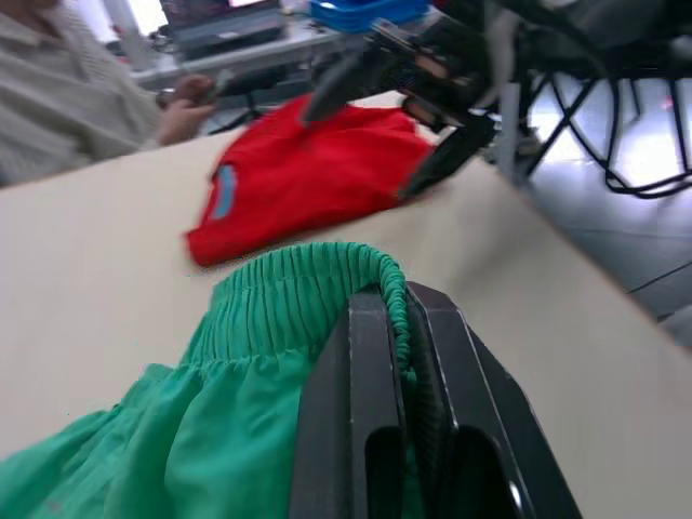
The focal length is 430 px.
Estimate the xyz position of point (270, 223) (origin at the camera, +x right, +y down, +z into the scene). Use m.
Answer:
(-0.064, -0.030, 0.363)

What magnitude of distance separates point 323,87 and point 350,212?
0.132 metres

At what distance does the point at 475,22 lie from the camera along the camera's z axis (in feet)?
0.788

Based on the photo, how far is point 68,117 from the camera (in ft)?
2.490

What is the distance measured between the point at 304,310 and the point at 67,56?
3.106ft

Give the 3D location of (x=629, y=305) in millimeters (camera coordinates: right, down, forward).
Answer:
(169, 28, 251)

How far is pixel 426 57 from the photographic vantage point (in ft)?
0.807

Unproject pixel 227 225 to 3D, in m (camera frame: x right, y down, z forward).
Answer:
(-0.103, -0.029, 0.371)

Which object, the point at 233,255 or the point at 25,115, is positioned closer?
the point at 233,255

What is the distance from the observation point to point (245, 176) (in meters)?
0.427

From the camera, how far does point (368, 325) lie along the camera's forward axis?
0.235ft

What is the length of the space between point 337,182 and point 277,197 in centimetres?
5.7

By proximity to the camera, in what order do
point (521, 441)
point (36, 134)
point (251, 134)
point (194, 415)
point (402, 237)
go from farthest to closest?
point (36, 134)
point (251, 134)
point (402, 237)
point (194, 415)
point (521, 441)

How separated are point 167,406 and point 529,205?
32.3 cm

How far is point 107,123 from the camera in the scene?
0.799 metres

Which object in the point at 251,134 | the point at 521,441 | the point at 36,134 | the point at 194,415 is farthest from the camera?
the point at 36,134

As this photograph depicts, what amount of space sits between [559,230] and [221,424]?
0.297 metres

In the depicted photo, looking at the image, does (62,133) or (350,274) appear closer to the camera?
(350,274)

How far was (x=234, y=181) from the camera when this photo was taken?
1.381 ft

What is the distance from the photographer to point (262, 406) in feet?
0.328

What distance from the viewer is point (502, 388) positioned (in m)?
0.064

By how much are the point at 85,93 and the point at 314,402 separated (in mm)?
912
